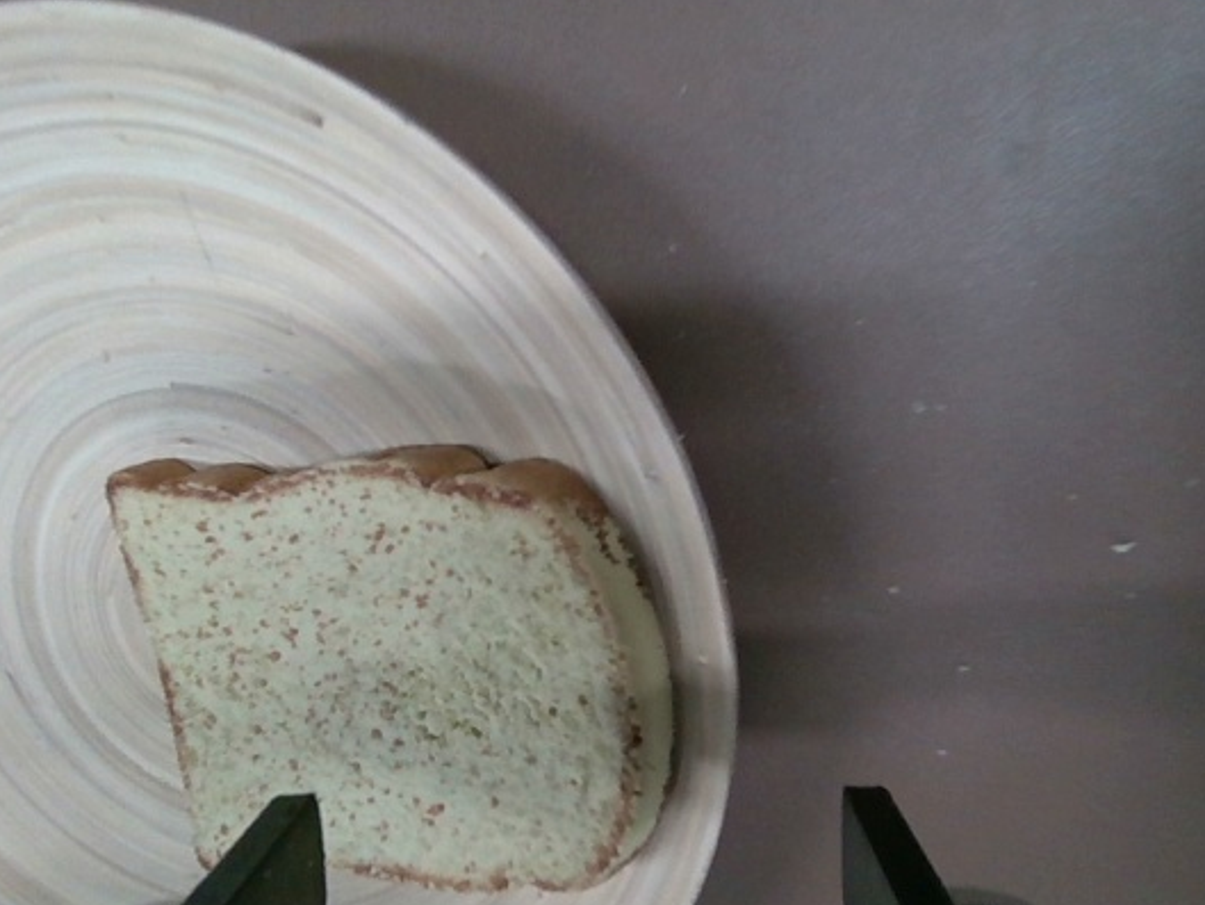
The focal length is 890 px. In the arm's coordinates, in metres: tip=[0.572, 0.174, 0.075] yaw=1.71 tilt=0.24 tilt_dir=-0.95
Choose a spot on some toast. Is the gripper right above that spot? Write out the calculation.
Toast: at (397, 664)
Where the gripper would land: (622, 719)
Gap right in the picture ≈ -0.059 m
Gap up in the picture ≈ 0.003 m
Picture right, in the arm's axes = (cos(yaw), sin(yaw)) = (cos(1.71), sin(1.71)) = (-0.139, 0.990)
Picture up, in the arm's axes = (-sin(yaw), cos(yaw)) = (-0.990, -0.139)
Move = gap right × picture right + gap up × picture up = -0.059 × (-0.139, 0.990) + 0.003 × (-0.990, -0.139) = (0.005, -0.059) m
Goal = tip + move = (0.572, 0.174) + (0.005, -0.059) = (0.577, 0.115) m
Length of the move = √(0.005² + (-0.059)²) = 0.059 m
Lined up (within 0.02 m)? 0.059 ≥ 0.02, so no
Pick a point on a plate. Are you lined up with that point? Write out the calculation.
Plate: at (137, 276)
Where the gripper would land: (622, 719)
Gap right in the picture ≈ -0.127 m
Gap up in the picture ≈ 0.098 m
Picture right, in the arm's axes = (cos(yaw), sin(yaw)) = (cos(1.71), sin(1.71)) = (-0.139, 0.990)
Picture up, in the arm's axes = (-sin(yaw), cos(yaw)) = (-0.990, -0.139)
Move = gap right × picture right + gap up × picture up = -0.127 × (-0.139, 0.990) + 0.098 × (-0.990, -0.139) = (-0.079, -0.139) m
Goal = tip + move = (0.572, 0.174) + (-0.079, -0.139) = (0.493, 0.035) m
Length of the move = √((-0.079)² + (-0.139)²) = 0.160 m
Lined up (within 0.02 m)? 0.160 ≥ 0.02, so no
